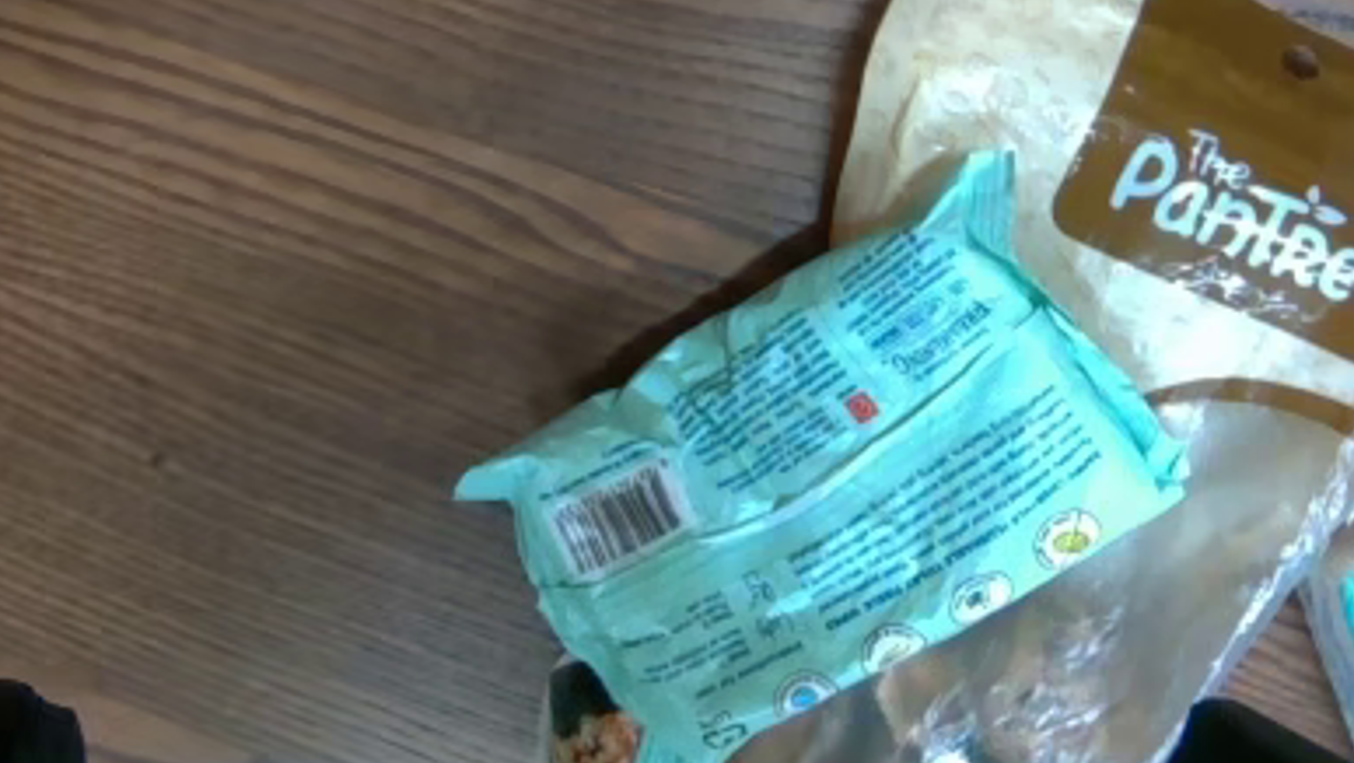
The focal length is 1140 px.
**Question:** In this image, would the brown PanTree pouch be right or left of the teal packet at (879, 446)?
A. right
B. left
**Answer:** A.

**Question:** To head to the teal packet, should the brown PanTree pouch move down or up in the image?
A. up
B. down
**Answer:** B.

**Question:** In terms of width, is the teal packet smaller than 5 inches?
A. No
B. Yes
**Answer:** B.

